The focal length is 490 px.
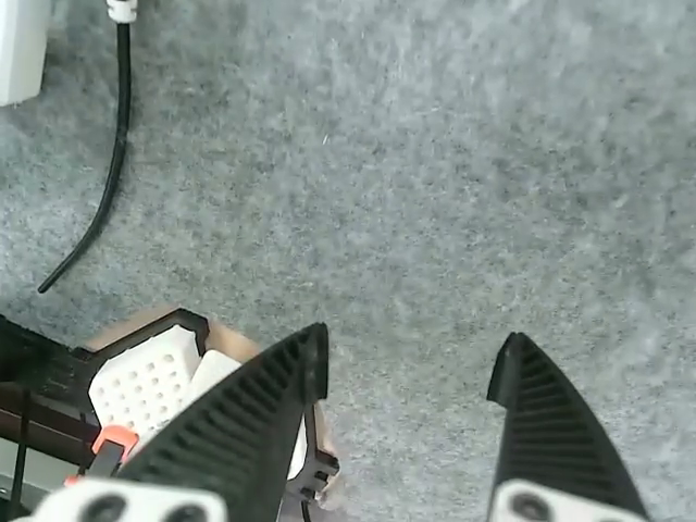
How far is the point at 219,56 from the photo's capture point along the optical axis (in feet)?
0.549

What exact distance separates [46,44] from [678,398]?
0.294 metres

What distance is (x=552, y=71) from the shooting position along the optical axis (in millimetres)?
163

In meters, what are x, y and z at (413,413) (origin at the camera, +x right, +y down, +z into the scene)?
(0.027, 0.075, 0.242)

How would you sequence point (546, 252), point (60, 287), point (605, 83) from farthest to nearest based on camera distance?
point (60, 287)
point (546, 252)
point (605, 83)

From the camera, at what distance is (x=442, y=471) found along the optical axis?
26.1 cm

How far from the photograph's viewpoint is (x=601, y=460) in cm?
8.4

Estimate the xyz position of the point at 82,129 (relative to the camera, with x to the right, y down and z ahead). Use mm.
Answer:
(-103, -49, 183)

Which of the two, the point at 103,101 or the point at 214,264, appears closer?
the point at 103,101

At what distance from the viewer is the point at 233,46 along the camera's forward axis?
166 millimetres

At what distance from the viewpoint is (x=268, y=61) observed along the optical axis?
167mm

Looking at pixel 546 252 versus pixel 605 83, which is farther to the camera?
pixel 546 252

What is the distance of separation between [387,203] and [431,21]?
6.4 centimetres

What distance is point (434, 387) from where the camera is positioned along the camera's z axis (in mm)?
233

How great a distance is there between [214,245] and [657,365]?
0.657ft

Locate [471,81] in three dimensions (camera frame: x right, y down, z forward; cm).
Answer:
(3.8, -6.1, 16.6)

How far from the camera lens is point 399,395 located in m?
0.237

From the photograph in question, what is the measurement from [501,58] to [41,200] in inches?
7.25

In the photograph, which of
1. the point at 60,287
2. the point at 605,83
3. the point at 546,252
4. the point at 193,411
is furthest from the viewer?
the point at 60,287

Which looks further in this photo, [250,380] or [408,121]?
[408,121]

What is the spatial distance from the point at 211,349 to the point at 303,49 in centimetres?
14.0

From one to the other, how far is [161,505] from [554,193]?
16.3 cm

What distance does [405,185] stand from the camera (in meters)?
0.185
